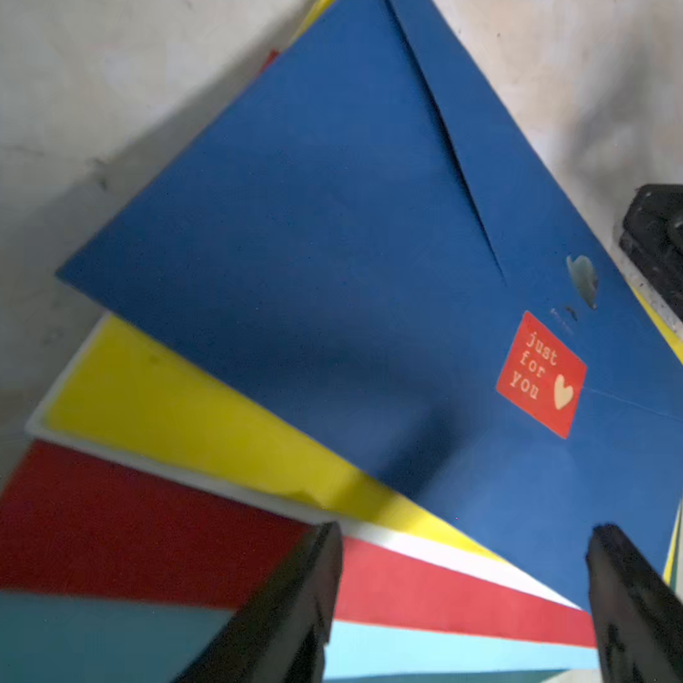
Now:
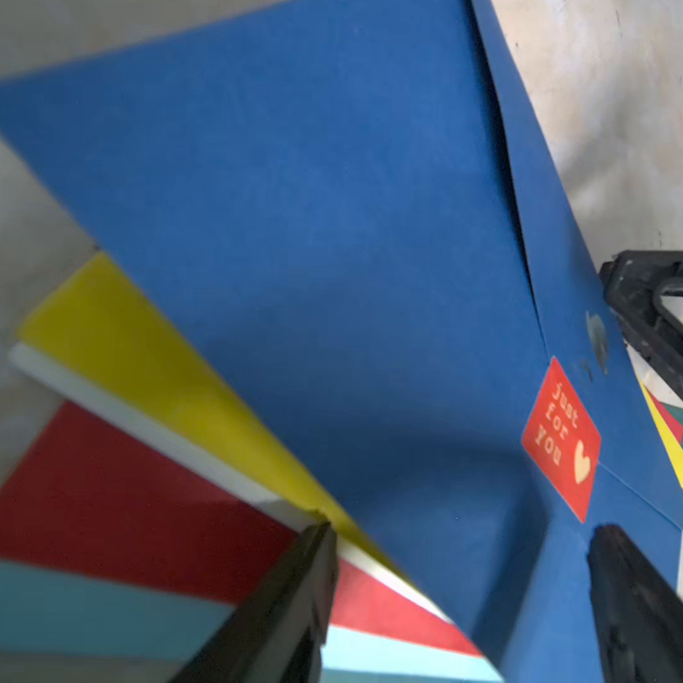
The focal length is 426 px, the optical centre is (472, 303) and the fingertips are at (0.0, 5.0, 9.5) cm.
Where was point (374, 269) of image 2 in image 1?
[350, 272]
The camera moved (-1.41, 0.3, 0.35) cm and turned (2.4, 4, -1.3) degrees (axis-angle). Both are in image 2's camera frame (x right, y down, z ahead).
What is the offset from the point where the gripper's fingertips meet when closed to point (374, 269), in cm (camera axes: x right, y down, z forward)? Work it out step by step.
Same point in image 1: (350, 272)
Lens distortion: small
Corrected for the turn = (350, 272) rotated by (-2.4, -4, 1.3) degrees = (318, 286)
Shift in x = 318 - 374 = -56 px
Pixels from centre = 318 - 472 = -154 px
Depth = (focal length · move right - pixels from centre · move ahead) / shift = (426 · (-1.41) - (-154) · 0.35) / (-56) = (-600.66 - (-53.9)) / (-56) = -546.76 / (-56) = 9.8 cm
Right of the camera = (x - centre x) · depth / focal length = (374 - 472) · 9.8 / 426 = -2.3 cm
Down from the camera = (y - centre y) · depth / focal length = (269 - 303) · 9.8 / 426 = -0.8 cm
From the fingertips = (right, down, depth) - fingertips = (-2.3, -0.8, 9.8) - (0.0, 5.0, 9.5) = (-2.3, -5.8, 0.3) cm
Between the fingers? no
